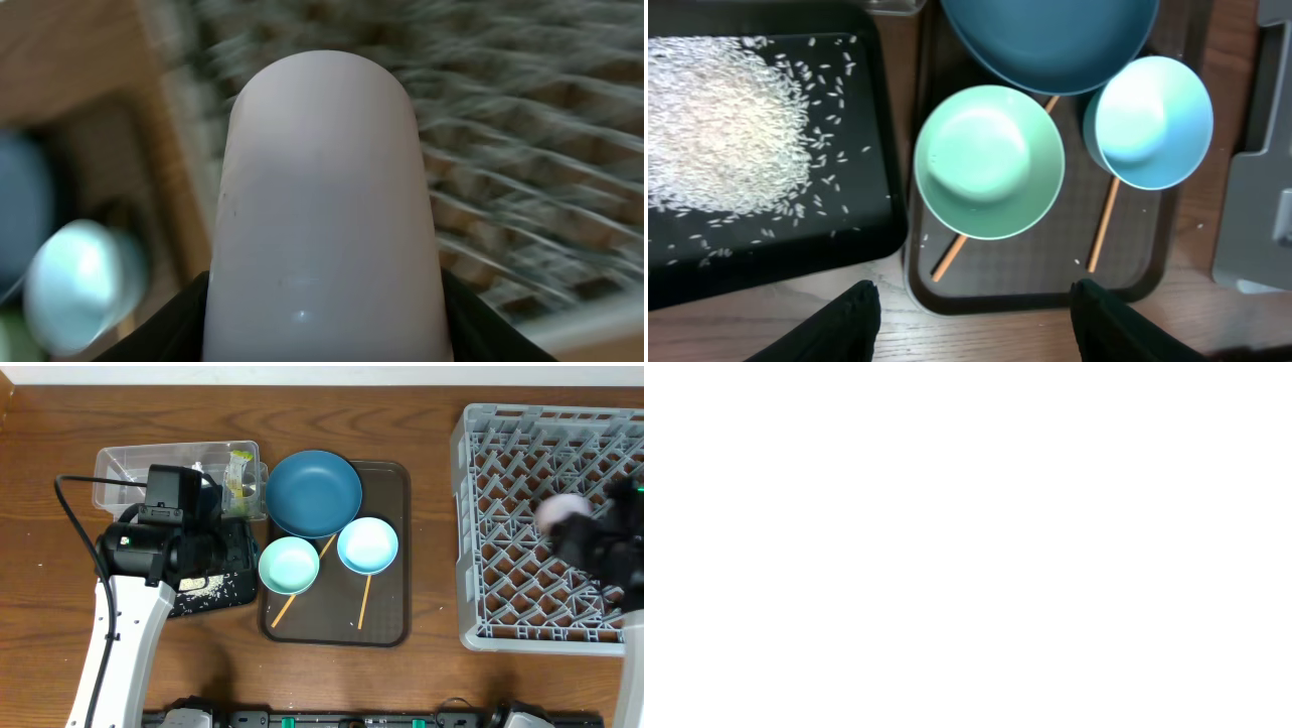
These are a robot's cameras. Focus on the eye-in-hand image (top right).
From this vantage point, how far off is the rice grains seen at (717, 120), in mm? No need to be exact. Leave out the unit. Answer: 237
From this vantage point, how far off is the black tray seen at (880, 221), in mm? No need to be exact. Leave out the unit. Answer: 282
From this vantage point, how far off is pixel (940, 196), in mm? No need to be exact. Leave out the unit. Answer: 278
